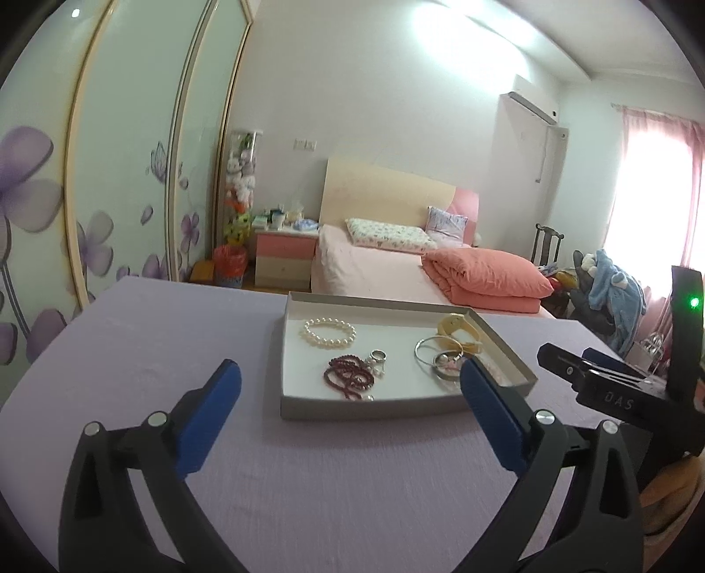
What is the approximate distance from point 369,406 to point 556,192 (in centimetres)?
352.0

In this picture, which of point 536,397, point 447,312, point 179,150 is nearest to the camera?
point 536,397

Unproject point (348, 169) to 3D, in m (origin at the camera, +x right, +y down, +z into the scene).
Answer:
(-0.024, -0.958, 2.058)

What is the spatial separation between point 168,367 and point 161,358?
19 millimetres

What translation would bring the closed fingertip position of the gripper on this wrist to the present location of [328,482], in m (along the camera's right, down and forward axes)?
(-0.018, 0.125, 0.049)

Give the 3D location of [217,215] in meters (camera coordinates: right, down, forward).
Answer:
(-1.110, -0.601, 1.995)

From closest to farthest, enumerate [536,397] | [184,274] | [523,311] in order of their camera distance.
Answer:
[536,397], [523,311], [184,274]

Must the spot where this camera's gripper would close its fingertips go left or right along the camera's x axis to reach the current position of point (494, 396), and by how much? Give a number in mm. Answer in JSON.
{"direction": "right", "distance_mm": 50}

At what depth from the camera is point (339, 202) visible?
2.14m

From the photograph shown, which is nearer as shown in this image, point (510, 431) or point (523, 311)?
point (510, 431)

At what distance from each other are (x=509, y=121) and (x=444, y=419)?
3.08m

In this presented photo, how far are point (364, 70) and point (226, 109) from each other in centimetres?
118.8

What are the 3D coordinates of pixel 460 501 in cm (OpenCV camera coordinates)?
(9.6, 18.8, 16.8)

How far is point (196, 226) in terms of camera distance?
5.343ft

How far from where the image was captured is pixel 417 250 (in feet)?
6.36

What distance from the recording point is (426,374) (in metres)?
0.33

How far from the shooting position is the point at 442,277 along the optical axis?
4.958 ft

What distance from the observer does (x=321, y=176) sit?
2.10 meters

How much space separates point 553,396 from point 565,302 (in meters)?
2.46

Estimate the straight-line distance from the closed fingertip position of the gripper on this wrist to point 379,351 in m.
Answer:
0.23

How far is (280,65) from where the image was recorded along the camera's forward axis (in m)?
1.60

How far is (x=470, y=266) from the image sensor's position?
126.6 cm

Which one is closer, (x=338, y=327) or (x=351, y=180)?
(x=338, y=327)

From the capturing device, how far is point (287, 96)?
1.75 metres

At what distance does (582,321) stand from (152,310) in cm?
250.1

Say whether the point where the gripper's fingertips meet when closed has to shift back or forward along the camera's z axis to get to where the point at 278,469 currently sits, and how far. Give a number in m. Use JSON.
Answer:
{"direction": "forward", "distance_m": 0.051}
